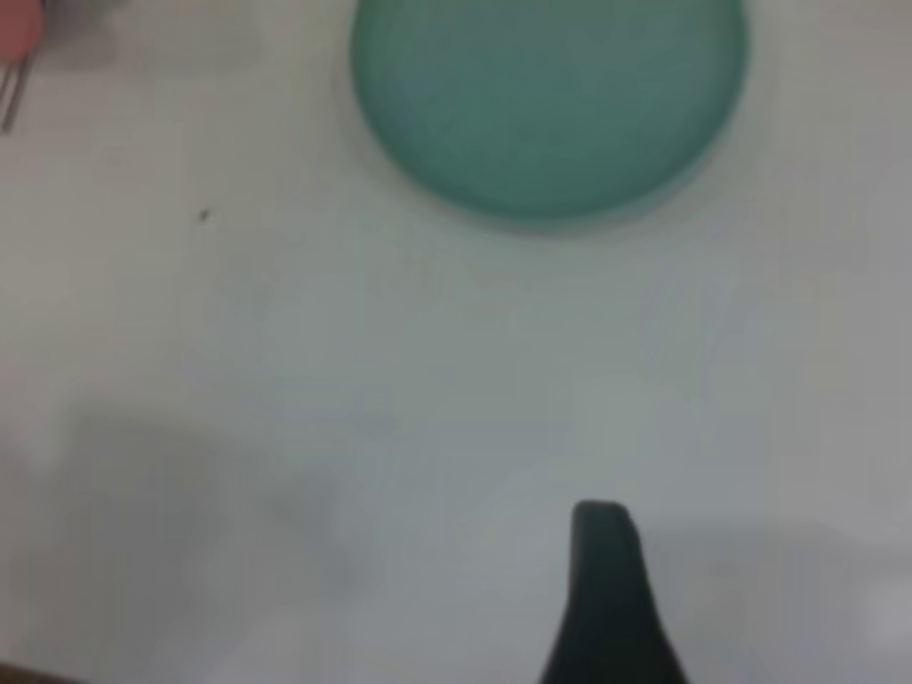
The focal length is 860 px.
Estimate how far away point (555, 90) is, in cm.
45.0
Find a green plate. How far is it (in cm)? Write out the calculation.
Position in the image: (523, 107)
Edge pixels: (364, 109), (733, 109)
Size in pixels = 733 - 364 = 369 px
Actual size ≈ 18.6 cm
Distance from the camera = focal length * actual size / size in pixels = 860 * 18.6 / 369 = 43.3 cm
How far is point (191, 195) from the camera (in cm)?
47.0
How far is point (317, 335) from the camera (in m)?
0.439
